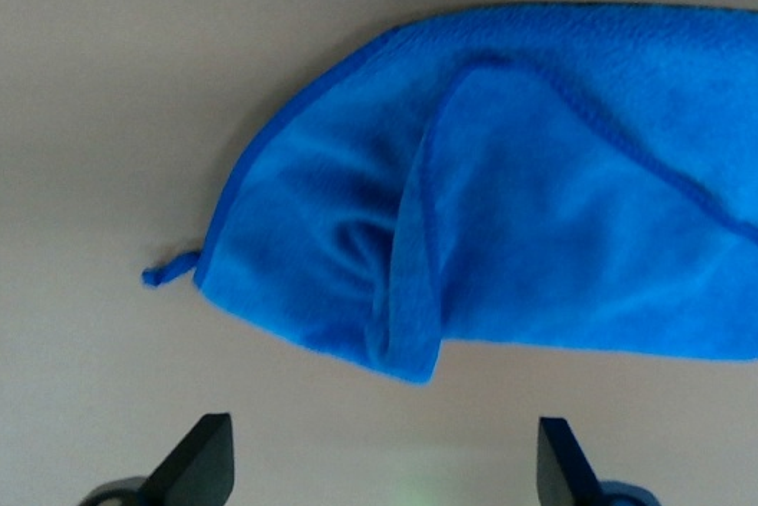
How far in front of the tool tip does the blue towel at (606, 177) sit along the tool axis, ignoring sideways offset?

About 5.2 cm along the axis.

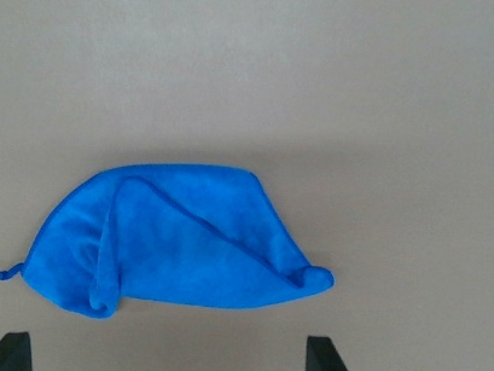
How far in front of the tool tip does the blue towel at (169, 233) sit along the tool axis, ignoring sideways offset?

About 34.4 cm along the axis.

